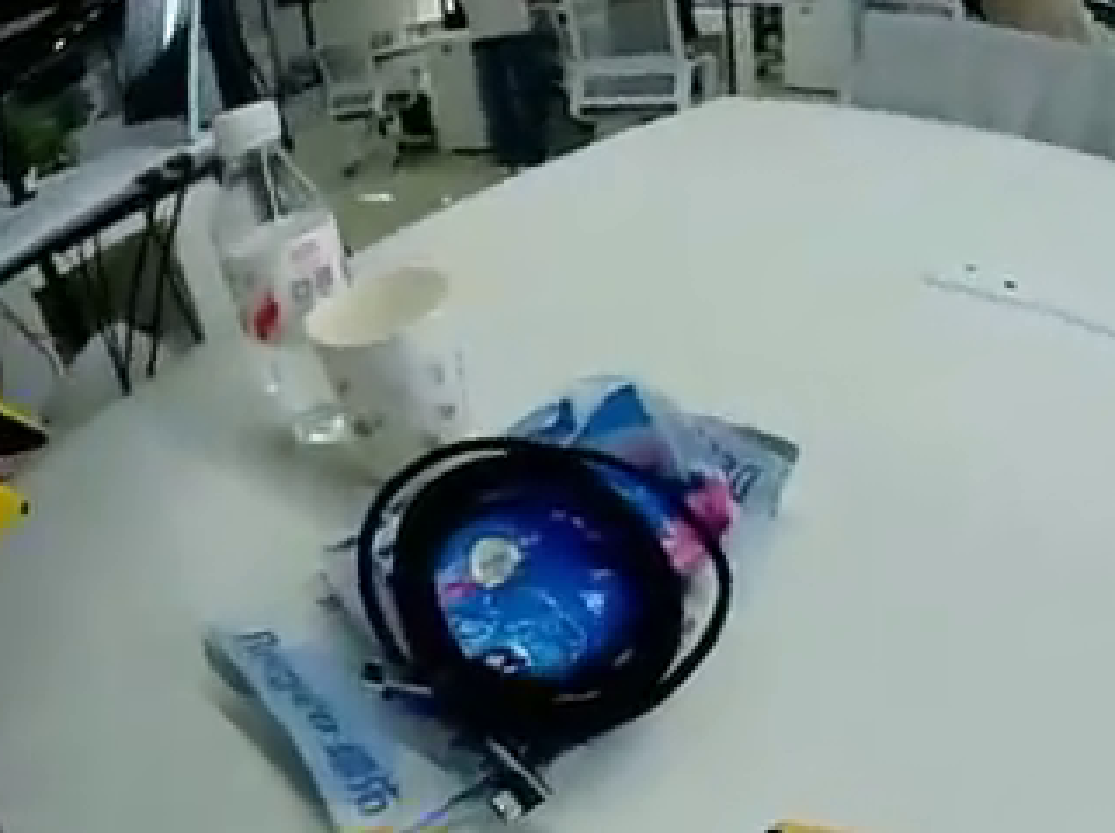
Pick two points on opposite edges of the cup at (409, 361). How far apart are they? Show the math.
Physical span: about 5.2 cm
Endpoints: (336, 391), (452, 344)
Span in the image = sqrt((452 - 336)^2 + (391 - 344)^2) = 125 px
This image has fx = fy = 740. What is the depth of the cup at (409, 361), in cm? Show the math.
Depth = focal length * physical span / span in the image = 740 * 5.2 / 125 = 30.8 cm
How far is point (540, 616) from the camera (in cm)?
24.1
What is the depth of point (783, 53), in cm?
481.0
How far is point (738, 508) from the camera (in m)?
0.28
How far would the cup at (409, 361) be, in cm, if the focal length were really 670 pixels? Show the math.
Depth = focal length * physical span / span in the image = 670 * 5.2 / 125 = 27.9 cm
